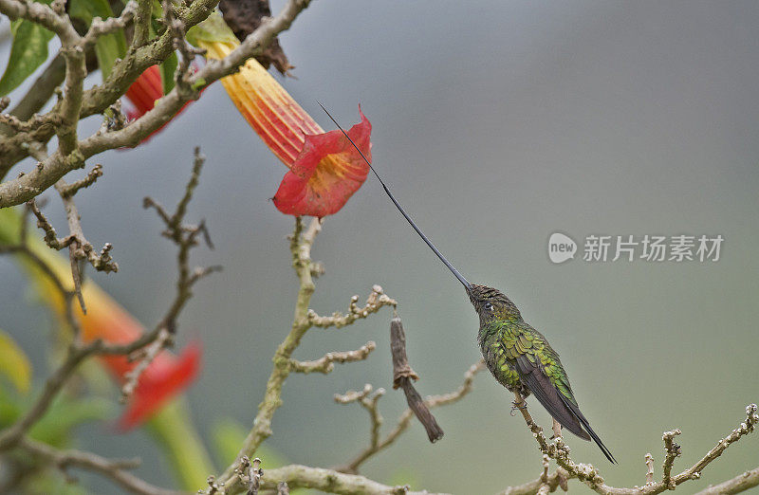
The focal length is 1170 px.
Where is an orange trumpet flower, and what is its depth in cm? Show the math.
Pixel: (114, 332)
Edges: (0, 212), (173, 396)
Size in the image = sqrt((173 - 0)^2 + (396 - 212)^2) = 253 px
Physical size ≈ 17.2 cm
Depth = focal length * physical size / size in the image = 1170 * 17.2 / 253 = 79.5 cm
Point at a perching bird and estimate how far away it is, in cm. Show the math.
Pixel: (513, 343)
Edges: (317, 101), (610, 460)
Size in the image = sqrt((610 - 317)^2 + (460 - 101)^2) = 463 px
Physical size ≈ 17.6 cm
Depth = focal length * physical size / size in the image = 1170 * 17.6 / 463 = 44.5 cm
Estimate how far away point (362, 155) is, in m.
0.46
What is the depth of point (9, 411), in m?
0.87
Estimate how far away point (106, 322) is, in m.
0.81
